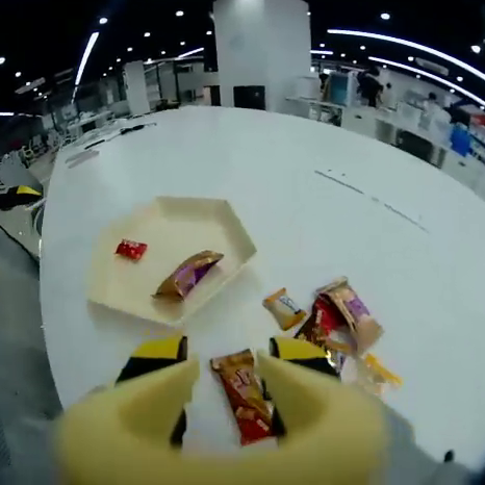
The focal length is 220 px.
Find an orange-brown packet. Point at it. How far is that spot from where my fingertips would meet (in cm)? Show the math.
Where the fingertips would meet: at (246, 331), depth ~ 12.8 cm
Orange-brown packet: at (188, 274), depth ~ 22.2 cm
Forward = object depth - fingertip depth = 22.2 - 12.8 = 9.4 cm
Right of the fingertips ~ -5.2 cm
Down from the fingertips ~ -2.2 cm
Total distance = sqrt(forward**2 + right**2 + down**2) = sqrt(9.4**2 + (-5.2)**2 + (-2.2)**2) = 11.0 cm
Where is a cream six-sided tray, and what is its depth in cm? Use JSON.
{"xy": [124, 282], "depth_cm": 24.1}
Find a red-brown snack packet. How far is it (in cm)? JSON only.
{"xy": [245, 394], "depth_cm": 13.7}
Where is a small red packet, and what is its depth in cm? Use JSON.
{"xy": [129, 250], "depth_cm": 26.8}
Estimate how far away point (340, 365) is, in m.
0.152
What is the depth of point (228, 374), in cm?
15.2
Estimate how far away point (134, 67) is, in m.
4.154
